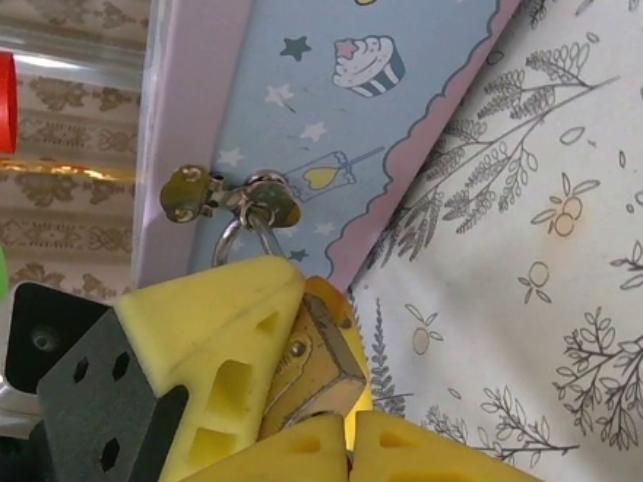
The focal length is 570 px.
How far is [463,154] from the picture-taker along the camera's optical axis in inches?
6.08

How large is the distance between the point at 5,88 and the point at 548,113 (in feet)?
1.425

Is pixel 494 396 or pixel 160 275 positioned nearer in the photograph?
pixel 494 396

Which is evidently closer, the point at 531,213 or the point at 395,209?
the point at 531,213

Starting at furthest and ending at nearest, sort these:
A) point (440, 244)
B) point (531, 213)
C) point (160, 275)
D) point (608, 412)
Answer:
1. point (160, 275)
2. point (440, 244)
3. point (531, 213)
4. point (608, 412)

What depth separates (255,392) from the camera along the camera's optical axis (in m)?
0.117

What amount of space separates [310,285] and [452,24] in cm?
6.8

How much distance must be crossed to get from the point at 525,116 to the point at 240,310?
79 mm

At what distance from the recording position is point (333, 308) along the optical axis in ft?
0.437

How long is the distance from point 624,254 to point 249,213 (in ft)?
0.322

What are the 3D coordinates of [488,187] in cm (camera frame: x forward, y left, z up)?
(14.3, -4.2, 1.4)

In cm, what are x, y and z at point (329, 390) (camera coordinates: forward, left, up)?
(11.2, -0.2, -2.9)

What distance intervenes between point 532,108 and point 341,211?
66 millimetres

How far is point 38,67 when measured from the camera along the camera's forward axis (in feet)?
2.493

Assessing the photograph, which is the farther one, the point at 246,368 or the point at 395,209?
the point at 395,209

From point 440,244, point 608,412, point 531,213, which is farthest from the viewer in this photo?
point 440,244

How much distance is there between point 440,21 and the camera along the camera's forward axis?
0.414ft

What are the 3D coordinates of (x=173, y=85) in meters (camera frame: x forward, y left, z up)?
(0.131, 0.034, 0.036)

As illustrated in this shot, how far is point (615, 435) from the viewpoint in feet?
0.339

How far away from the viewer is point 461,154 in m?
0.156

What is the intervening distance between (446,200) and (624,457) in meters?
0.080

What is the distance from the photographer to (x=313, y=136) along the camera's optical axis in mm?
149

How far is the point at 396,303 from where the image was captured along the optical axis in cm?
18.4
